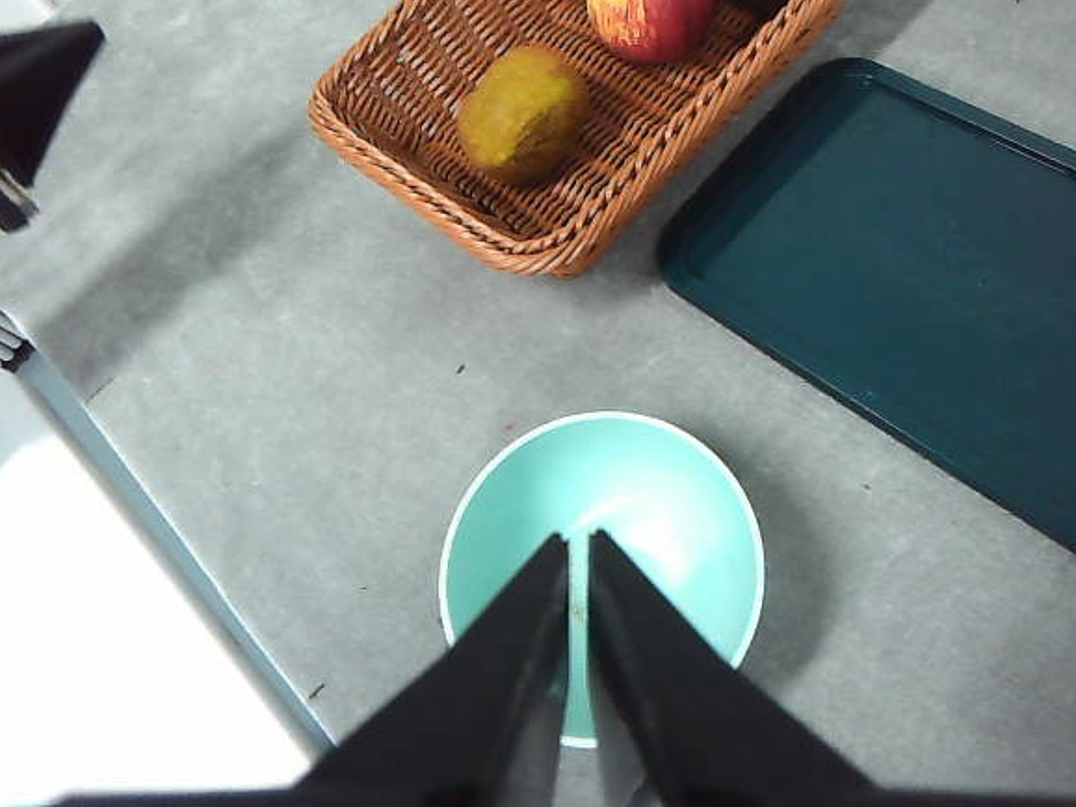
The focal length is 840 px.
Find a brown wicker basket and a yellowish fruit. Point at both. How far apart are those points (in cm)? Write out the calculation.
Brown wicker basket: at (432, 138), depth ~ 48.2 cm
Yellowish fruit: at (524, 112), depth ~ 40.8 cm
Offset in the image plane ~ 5.8 cm
Depth offset = 48.2 - 40.8 = 7.4 cm
Distance = sqrt(offset in the image plane**2 + depth offset**2) = sqrt(5.8**2 + 7.4**2) = 9.4 cm
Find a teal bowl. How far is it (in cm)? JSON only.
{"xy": [690, 493], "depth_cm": 34.8}
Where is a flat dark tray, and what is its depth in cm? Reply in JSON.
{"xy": [931, 287], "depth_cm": 37.8}
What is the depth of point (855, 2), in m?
0.467
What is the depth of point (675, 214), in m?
0.427
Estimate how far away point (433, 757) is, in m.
0.070
